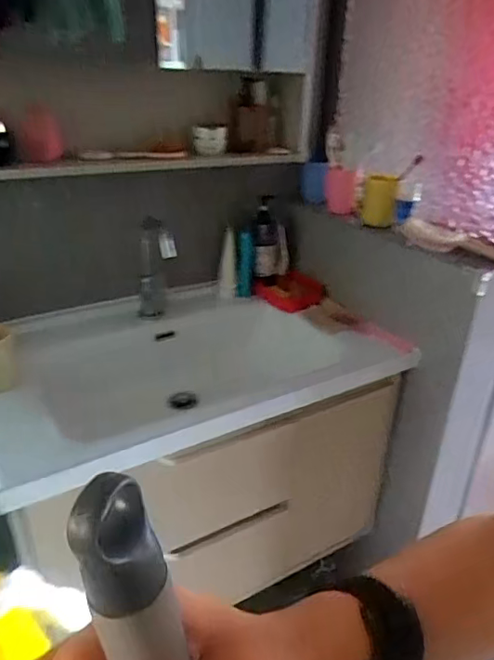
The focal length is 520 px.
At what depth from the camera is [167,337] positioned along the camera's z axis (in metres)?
1.196

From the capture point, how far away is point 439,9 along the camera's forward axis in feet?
2.993

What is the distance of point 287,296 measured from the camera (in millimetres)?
1293

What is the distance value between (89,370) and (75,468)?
36.1cm

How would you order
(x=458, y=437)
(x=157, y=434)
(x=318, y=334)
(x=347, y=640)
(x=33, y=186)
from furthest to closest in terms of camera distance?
(x=318, y=334) > (x=458, y=437) > (x=33, y=186) > (x=157, y=434) > (x=347, y=640)

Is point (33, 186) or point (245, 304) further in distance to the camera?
point (245, 304)

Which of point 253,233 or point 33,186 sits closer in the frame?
point 33,186

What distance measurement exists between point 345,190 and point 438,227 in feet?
0.904

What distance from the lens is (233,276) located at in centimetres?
133.3

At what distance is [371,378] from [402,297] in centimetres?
45.6

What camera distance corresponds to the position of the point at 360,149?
1291mm

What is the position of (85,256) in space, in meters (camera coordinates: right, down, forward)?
(-0.355, -0.162, 1.144)

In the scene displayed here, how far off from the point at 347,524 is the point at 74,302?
0.851 metres

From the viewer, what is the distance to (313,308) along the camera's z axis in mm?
1259

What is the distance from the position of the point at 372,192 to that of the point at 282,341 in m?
0.388

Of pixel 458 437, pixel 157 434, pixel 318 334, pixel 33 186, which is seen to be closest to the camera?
pixel 157 434

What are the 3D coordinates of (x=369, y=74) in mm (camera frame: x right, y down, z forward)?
(287, -598, 1220)

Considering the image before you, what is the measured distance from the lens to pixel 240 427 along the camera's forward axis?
2.883ft

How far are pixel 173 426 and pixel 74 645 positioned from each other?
0.653 meters

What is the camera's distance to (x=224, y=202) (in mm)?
1163

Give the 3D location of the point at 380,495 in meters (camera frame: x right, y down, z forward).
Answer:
(0.330, 0.408, 1.286)

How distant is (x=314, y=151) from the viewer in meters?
1.258
